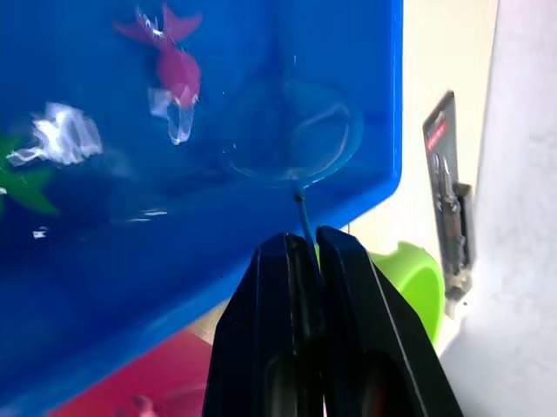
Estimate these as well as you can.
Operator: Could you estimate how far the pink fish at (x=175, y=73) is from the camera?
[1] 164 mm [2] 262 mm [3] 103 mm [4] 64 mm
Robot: [1]
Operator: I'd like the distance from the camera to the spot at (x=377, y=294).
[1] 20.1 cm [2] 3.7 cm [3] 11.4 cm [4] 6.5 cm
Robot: [4]
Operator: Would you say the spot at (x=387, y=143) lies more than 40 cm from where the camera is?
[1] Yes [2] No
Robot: [2]
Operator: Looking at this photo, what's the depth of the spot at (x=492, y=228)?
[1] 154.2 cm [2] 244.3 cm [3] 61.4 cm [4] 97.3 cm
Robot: [3]
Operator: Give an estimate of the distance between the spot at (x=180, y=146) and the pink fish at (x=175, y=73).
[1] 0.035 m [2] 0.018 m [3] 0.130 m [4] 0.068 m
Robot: [1]
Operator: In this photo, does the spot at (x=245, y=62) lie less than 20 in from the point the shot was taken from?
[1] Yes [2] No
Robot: [1]
